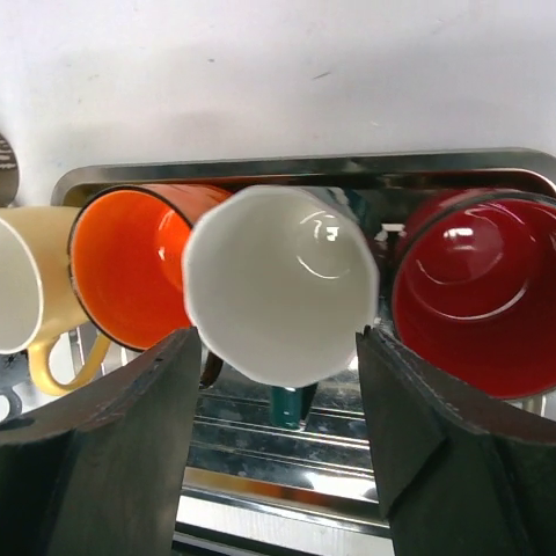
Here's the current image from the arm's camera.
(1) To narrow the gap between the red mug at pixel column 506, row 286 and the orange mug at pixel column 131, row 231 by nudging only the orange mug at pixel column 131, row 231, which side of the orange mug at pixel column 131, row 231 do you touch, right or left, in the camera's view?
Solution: Left.
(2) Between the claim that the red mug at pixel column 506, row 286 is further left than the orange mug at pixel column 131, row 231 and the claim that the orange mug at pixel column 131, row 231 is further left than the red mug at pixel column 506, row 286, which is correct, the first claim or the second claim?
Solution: The second claim.
